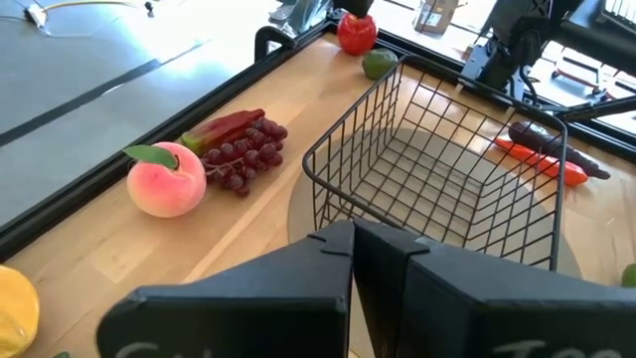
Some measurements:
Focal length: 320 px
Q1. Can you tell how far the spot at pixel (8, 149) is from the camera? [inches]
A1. 54.1 in.

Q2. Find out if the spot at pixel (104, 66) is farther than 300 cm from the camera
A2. No.

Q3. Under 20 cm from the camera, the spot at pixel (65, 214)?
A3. No.

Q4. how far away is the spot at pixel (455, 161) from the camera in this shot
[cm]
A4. 50.3 cm.

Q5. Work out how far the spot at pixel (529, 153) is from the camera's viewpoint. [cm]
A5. 53.7 cm.

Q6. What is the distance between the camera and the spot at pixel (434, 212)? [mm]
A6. 433 mm.

